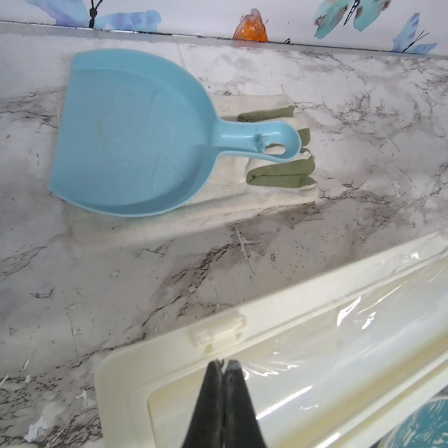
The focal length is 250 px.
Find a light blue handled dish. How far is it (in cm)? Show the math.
Location: (143, 134)
Endpoints: (164, 211), (192, 76)
Size in the image = sqrt((192 - 164)**2 + (211 - 76)**2) = 138 px
Real size ~ 12.4 cm
Distance = focal length * real size / size in the image = 250 * 12.4 / 138 = 22.5 cm
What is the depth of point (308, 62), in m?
0.364
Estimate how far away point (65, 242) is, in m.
0.194
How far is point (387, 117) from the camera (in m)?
0.382
